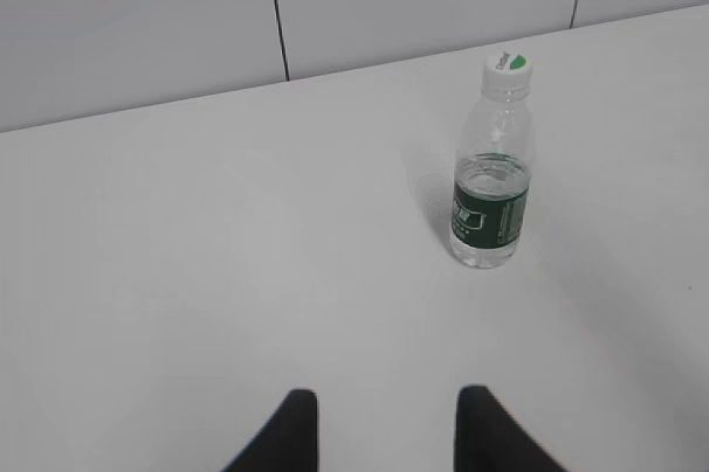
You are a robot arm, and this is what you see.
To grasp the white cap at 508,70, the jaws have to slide right.
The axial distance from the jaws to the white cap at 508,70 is 28.0 cm.
